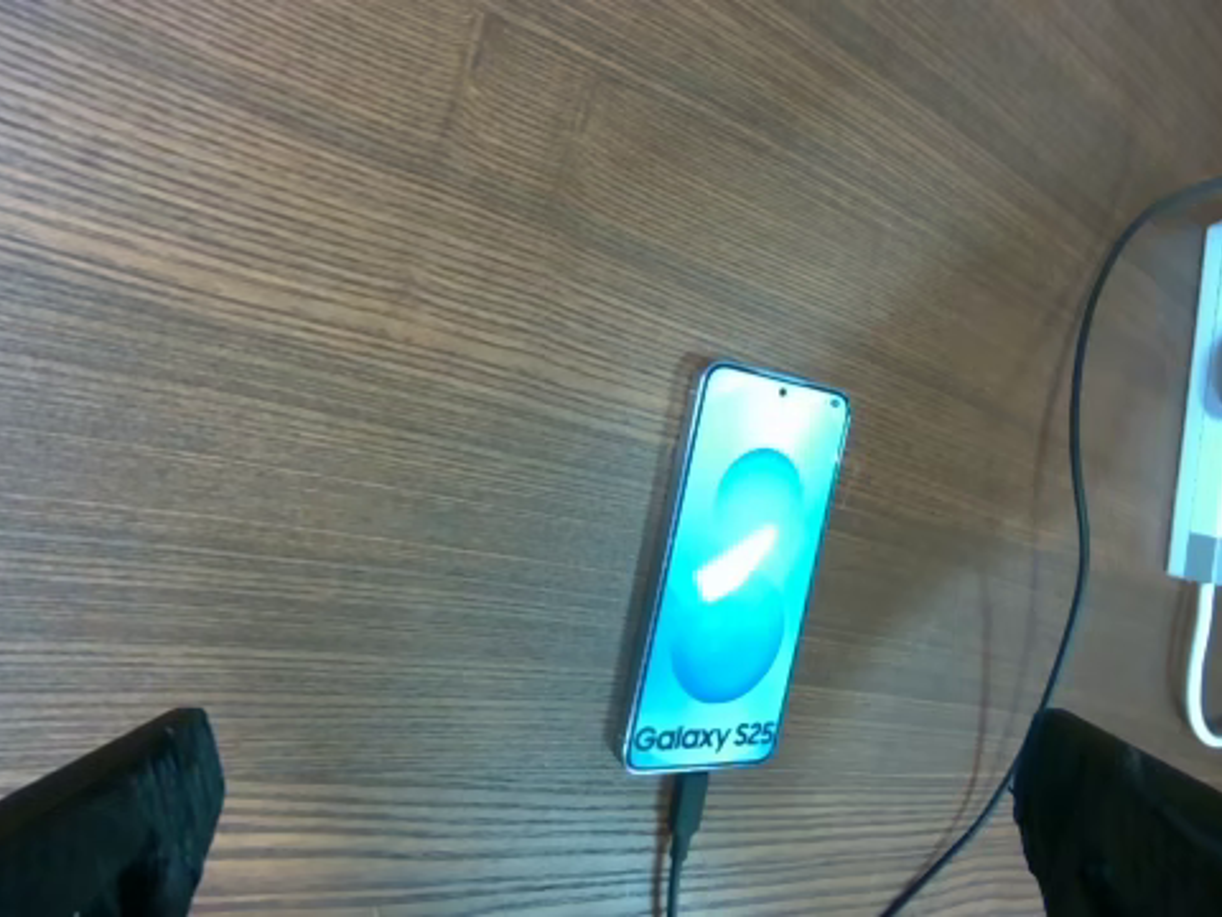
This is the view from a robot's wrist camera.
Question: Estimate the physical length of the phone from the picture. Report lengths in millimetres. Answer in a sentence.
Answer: The longest measurement of the phone is around 144 mm.

